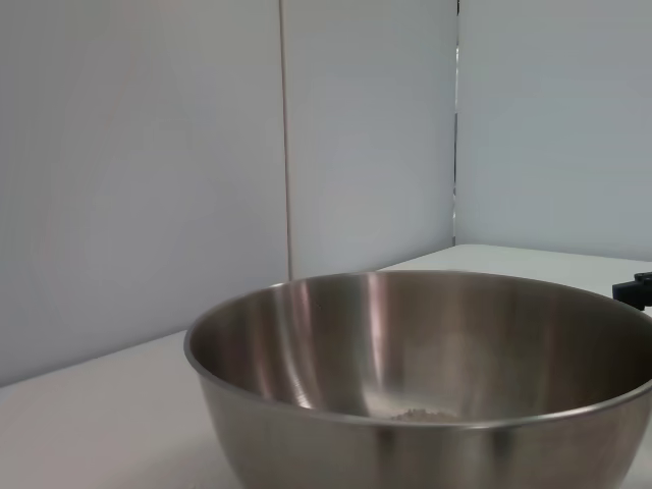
Question: The spot at column 110, row 106 is how far from the spot at column 49, row 317 (inches)? Just the number.
Answer: 7.0

Question: Compute the depth of the spot at column 49, row 317 in camera coordinates. Report lengths in inches. Just the number.
Answer: 19.5

Question: How far away from the viewer does the spot at column 371, row 154 sit (inches)? Just the number.
Answer: 31.4

